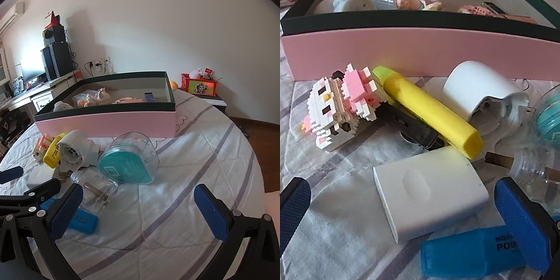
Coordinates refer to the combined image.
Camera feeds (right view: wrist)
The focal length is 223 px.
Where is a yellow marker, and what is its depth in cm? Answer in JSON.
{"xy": [427, 112], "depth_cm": 11.4}
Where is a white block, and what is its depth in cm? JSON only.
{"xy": [431, 198], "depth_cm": 9.7}
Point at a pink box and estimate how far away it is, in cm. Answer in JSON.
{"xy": [427, 54], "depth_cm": 16.9}
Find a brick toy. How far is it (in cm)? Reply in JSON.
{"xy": [341, 109], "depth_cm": 12.5}
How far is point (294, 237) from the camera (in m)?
0.096
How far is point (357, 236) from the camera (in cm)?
10.0
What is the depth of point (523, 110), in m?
0.124
